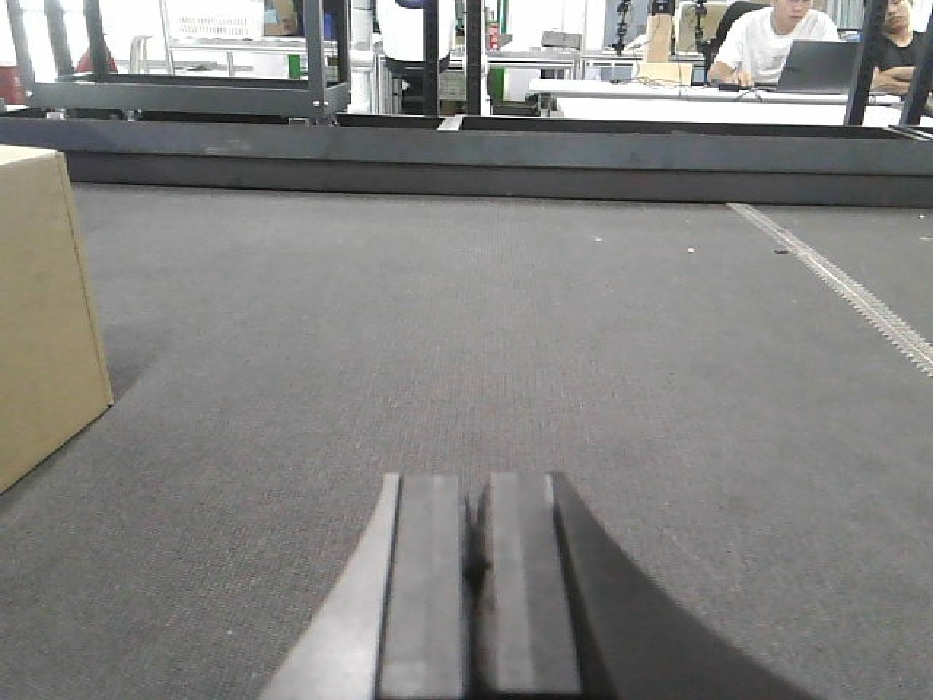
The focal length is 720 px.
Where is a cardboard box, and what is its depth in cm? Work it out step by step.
Pixel: (53, 365)
Endpoints: (56, 152), (56, 448)
Apparent size = 448 − 152 = 296 px
Physical size ≈ 15.6 cm
Distance = focal length × physical size / apparent size = 720 × 15.6 / 296 = 37.9 cm
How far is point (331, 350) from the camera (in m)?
0.521
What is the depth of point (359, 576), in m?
0.088
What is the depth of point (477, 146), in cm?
93.1
